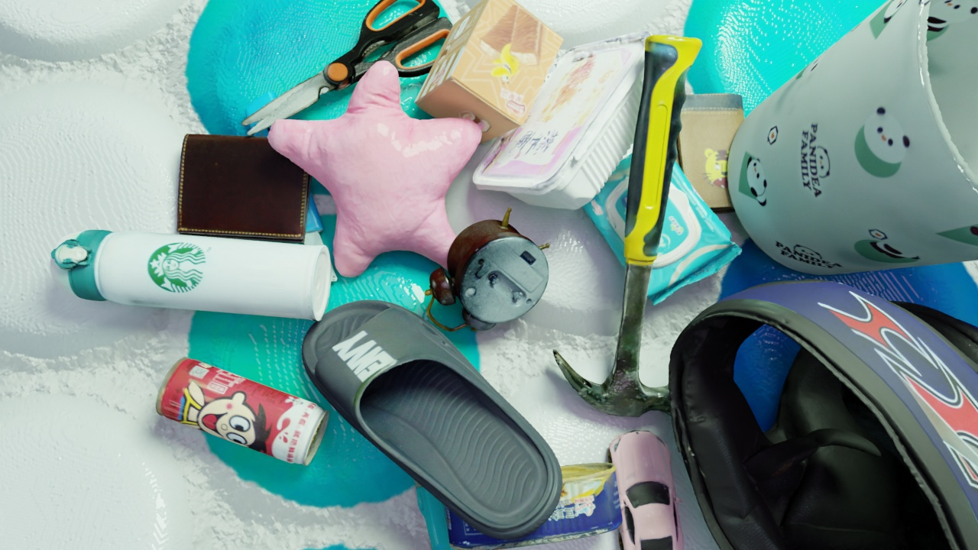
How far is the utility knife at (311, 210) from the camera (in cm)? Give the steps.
Opposite edges: (261, 96), (333, 282)
Real size across the line of sight ~ 18.6 cm
Size in pixels = sqrt((333 - 261)**2 + (282 - 96)**2) = 199 px
Focal length ~ 700 px
Distance from the camera = focal length * real size / size in pixels = 700 * 18.6 / 199 = 65.4 cm
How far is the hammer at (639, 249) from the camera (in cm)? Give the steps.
Opposite edges: (651, 35), (615, 416)
Real size across the line of sight ~ 32.1 cm
Size in pixels = sqrt((651 - 615)**2 + (416 - 35)**2) = 383 px
Distance from the camera = focal length * real size / size in pixels = 700 * 32.1 / 383 = 58.7 cm
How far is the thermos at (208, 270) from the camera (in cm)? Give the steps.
Opposite edges: (51, 257), (331, 280)
Real size across the line of sight ~ 24.3 cm
Size in pixels = sqrt((331 - 51)**2 + (280 - 257)**2) = 281 px
Distance from the camera = focal length * real size / size in pixels = 700 * 24.3 / 281 = 60.5 cm
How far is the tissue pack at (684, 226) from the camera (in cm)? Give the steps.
Opposite edges: (621, 159), (712, 274)
Real size across the line of sight ~ 13.4 cm
Size in pixels = sqrt((712 - 621)**2 + (274 - 159)**2) = 147 px
Distance from the camera = focal length * real size / size in pixels = 700 * 13.4 / 147 = 63.8 cm
